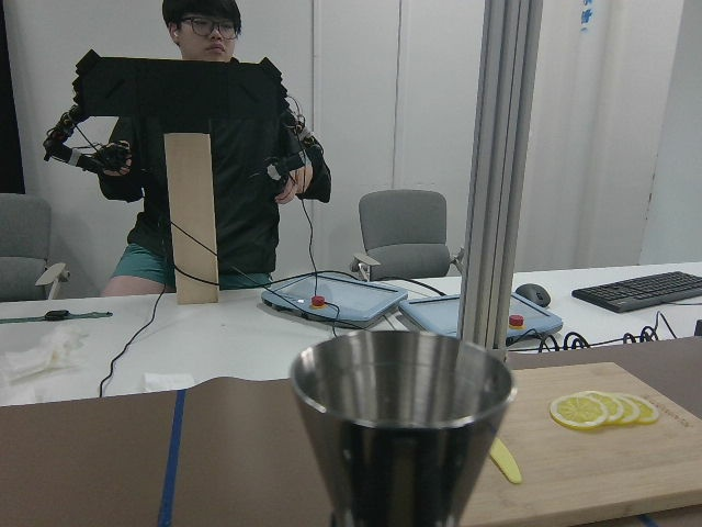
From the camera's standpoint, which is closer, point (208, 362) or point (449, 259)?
point (208, 362)

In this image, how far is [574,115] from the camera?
2468 mm

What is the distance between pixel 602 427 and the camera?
0.539 meters

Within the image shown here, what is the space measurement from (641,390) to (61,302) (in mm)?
1199

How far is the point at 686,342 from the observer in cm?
80.0

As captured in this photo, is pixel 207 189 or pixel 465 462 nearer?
pixel 465 462

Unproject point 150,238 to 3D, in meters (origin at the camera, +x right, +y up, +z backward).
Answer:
(-0.584, 0.080, -1.483)

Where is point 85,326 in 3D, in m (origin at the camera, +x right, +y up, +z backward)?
(-0.565, -0.127, -1.079)

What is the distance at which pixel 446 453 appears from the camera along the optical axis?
0.234 meters

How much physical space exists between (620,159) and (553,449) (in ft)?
7.525

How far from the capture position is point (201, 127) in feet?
3.676

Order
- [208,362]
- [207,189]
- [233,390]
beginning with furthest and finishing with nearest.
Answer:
[207,189]
[208,362]
[233,390]

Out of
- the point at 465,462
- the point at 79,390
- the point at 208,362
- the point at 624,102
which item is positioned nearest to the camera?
the point at 465,462

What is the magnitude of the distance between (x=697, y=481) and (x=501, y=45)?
494 mm

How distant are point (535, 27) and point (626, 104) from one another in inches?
81.92

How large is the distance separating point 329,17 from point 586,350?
2078mm

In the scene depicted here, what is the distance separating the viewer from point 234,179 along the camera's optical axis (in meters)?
1.459

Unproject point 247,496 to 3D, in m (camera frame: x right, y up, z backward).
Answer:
(-0.093, -0.206, -0.457)

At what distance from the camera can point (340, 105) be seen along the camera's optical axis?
8.101 feet

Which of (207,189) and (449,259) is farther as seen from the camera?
(449,259)

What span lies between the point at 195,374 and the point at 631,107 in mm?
2306

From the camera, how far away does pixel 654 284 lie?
1.374 meters

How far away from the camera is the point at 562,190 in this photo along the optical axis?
8.516ft
